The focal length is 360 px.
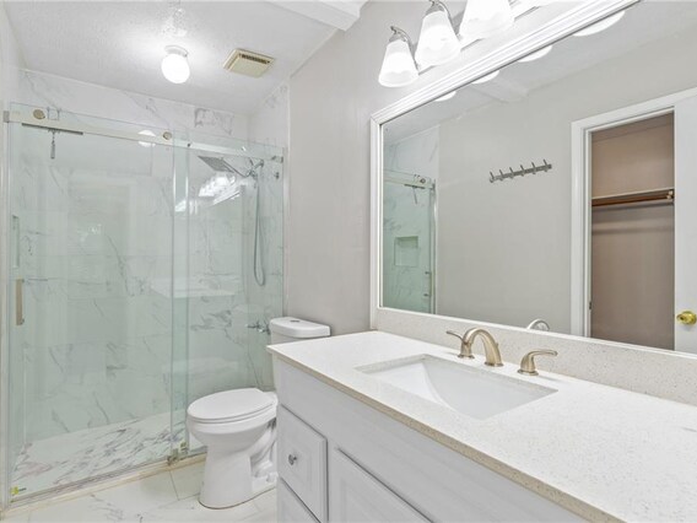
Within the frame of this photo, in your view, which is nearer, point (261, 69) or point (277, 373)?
point (277, 373)

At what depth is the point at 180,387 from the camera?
207cm

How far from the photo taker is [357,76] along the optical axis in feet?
5.68

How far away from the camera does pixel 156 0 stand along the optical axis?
1.61 meters

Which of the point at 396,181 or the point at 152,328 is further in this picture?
the point at 152,328

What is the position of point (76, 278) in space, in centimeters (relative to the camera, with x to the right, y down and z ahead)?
(-159, 10, 206)

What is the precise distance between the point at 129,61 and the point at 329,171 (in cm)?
139

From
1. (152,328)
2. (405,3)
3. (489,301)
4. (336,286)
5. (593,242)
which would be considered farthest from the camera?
(152,328)

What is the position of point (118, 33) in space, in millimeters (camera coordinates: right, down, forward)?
(-1196, -1182, 1833)

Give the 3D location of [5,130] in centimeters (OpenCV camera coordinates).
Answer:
(-163, -62, 165)

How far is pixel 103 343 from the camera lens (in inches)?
85.4

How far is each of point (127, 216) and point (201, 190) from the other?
51cm

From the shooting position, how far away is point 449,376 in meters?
1.10

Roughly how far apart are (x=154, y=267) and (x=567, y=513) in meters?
2.35

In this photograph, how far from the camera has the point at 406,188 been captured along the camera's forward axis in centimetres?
153

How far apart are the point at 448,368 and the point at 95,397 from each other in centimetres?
216

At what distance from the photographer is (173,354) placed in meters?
2.09

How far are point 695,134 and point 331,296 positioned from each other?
147 cm

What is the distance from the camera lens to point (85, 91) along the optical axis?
7.66 ft

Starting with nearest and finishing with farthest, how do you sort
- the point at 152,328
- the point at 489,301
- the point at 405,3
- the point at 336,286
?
1. the point at 489,301
2. the point at 405,3
3. the point at 336,286
4. the point at 152,328

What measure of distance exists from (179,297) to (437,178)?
1627mm

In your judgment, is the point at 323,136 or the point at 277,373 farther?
the point at 323,136

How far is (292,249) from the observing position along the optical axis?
2.33 metres
